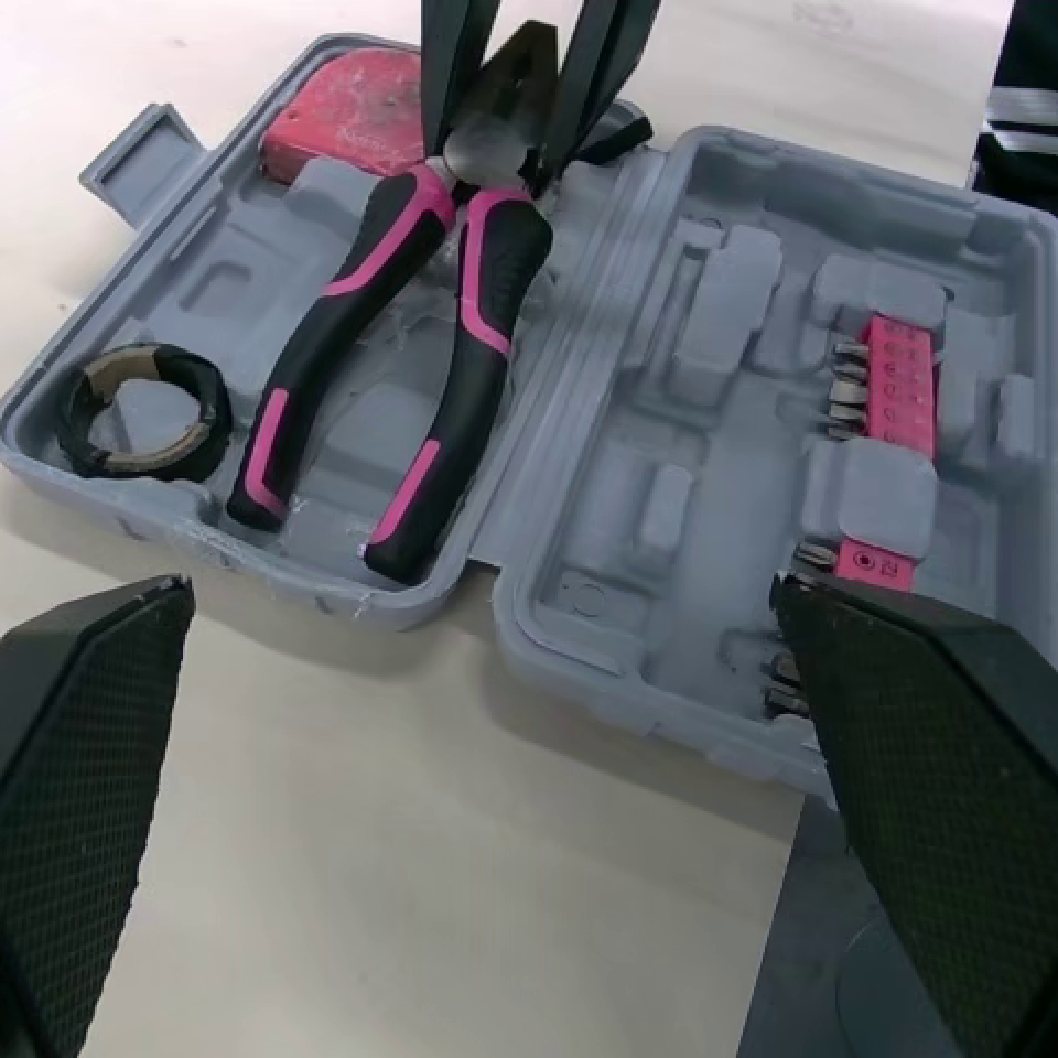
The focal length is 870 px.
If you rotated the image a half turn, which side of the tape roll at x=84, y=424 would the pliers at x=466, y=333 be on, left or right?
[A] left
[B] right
A
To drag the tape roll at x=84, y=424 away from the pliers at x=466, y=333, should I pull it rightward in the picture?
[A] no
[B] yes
A
